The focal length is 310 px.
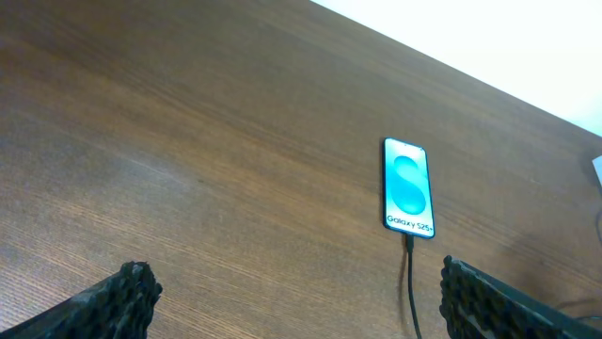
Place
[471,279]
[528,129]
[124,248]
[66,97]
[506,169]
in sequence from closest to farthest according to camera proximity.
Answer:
1. [471,279]
2. [124,248]
3. [66,97]
4. [506,169]
5. [528,129]

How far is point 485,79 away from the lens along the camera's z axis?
692mm

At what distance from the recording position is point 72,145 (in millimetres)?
345

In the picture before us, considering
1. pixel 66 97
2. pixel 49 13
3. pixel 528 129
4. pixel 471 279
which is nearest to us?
pixel 471 279

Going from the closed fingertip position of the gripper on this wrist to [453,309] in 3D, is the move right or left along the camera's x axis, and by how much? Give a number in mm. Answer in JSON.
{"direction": "right", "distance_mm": 47}

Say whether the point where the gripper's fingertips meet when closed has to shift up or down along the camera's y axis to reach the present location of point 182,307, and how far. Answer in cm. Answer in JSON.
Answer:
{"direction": "down", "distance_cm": 9.9}

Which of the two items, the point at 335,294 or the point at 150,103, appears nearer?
the point at 335,294

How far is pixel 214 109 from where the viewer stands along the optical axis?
1.412ft

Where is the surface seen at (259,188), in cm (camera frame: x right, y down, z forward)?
(-5.4, 2.3, 38.6)

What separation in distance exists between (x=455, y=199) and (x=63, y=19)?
2.106ft

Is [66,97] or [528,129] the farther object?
[528,129]

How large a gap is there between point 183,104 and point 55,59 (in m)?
0.173

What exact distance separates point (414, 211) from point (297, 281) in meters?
0.197

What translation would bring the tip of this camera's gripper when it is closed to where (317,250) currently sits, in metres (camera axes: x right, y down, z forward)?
(0.020, 0.063, 0.270)

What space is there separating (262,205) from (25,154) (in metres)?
0.262

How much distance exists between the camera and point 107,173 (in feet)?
1.117

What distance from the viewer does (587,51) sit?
1.946ft

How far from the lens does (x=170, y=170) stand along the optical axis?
364mm

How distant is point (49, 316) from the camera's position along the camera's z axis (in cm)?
6.1

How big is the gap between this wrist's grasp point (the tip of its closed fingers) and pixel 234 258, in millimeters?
257

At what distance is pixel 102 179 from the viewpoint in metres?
0.336

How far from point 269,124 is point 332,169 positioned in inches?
4.38

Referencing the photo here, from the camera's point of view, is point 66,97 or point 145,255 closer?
point 145,255

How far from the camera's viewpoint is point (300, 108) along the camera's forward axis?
0.480 metres

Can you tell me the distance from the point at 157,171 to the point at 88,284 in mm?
133

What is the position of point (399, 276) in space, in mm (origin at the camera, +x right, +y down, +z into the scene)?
(121, 132, 379)

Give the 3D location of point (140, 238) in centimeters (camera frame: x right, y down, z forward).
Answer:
(-16.7, 7.1, 31.6)
